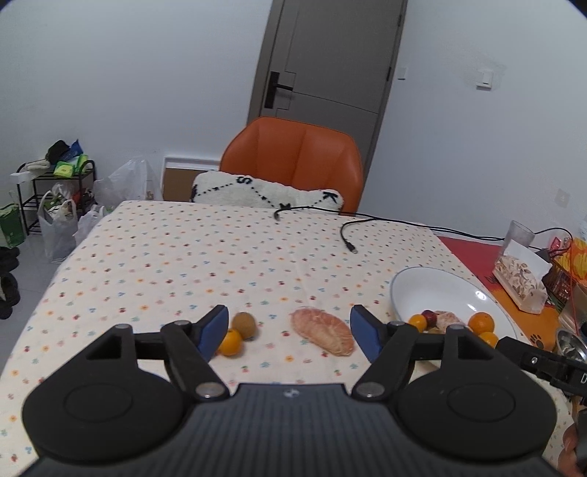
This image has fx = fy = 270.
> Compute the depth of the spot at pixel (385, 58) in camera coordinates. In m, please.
about 1.429 metres
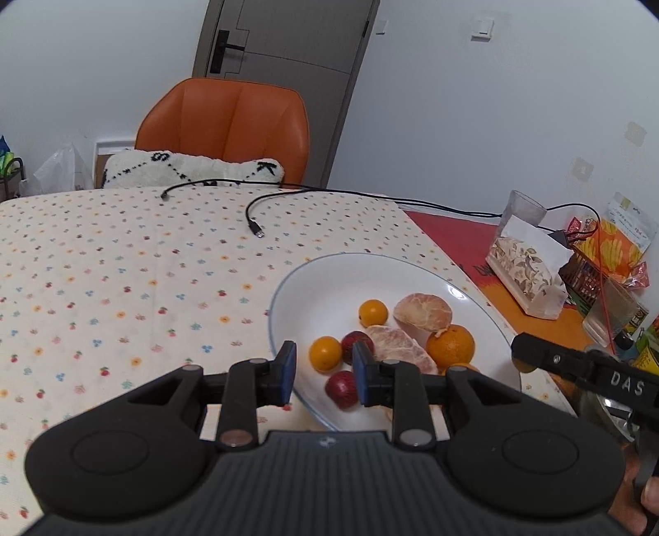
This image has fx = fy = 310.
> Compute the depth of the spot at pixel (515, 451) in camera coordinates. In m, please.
about 0.048 metres
